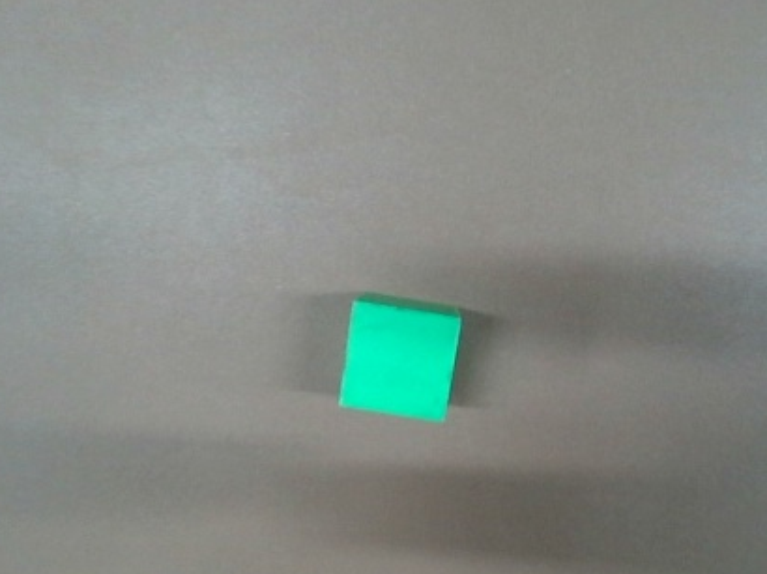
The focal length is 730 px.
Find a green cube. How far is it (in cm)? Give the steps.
Location: (401, 350)
Edges: (391, 413), (409, 302)
Size in the image = sqrt((409 - 391)^2 + (413 - 302)^2) = 112 px
Real size ≈ 3.6 cm
Distance = focal length * real size / size in the image = 730 * 3.6 / 112 = 23.5 cm
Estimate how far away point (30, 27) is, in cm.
25.0
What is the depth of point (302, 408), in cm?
27.2
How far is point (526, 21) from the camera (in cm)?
24.7
